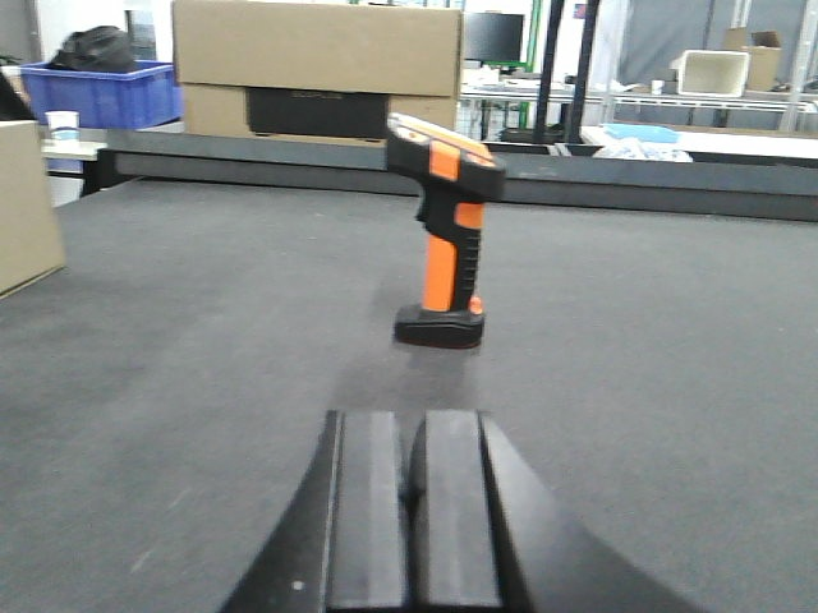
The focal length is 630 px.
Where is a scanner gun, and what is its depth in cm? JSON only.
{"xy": [446, 230], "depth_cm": 45.8}
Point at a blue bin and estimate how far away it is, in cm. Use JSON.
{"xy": [101, 93], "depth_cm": 183.7}
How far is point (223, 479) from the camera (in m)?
0.35
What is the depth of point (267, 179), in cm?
107.0
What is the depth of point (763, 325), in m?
0.59
